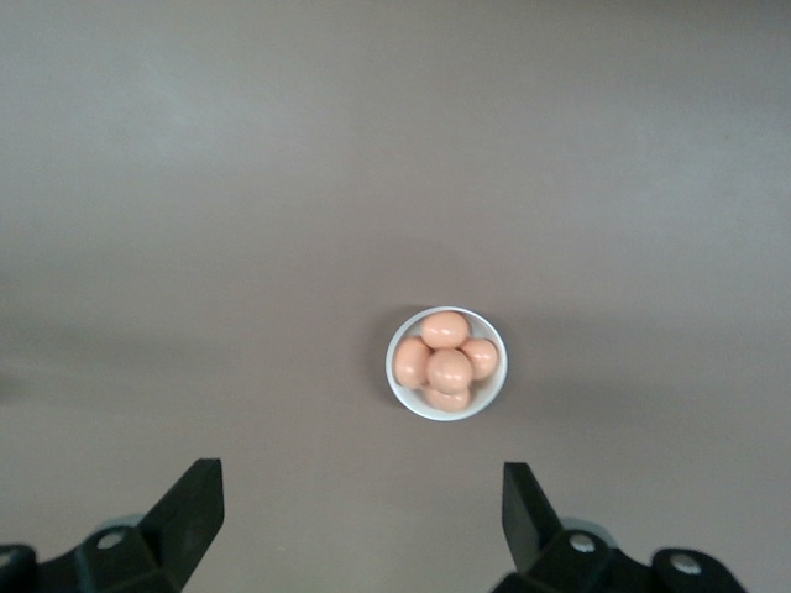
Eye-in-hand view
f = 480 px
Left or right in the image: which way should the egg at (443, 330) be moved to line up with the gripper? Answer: left
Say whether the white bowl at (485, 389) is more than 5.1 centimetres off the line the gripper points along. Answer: yes
